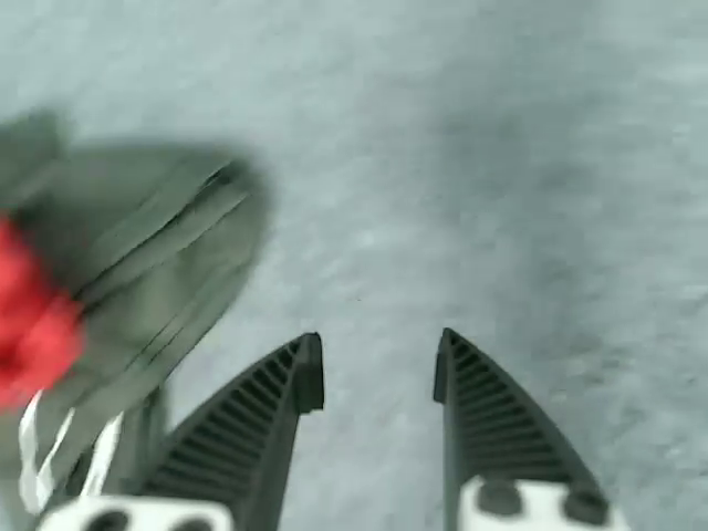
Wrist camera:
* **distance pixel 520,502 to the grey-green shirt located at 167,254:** 8 inches.
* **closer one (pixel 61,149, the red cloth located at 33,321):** The red cloth located at 33,321.
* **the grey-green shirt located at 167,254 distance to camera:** 10 inches.
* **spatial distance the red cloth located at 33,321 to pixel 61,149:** 4 inches.
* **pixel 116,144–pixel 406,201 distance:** 6 inches.
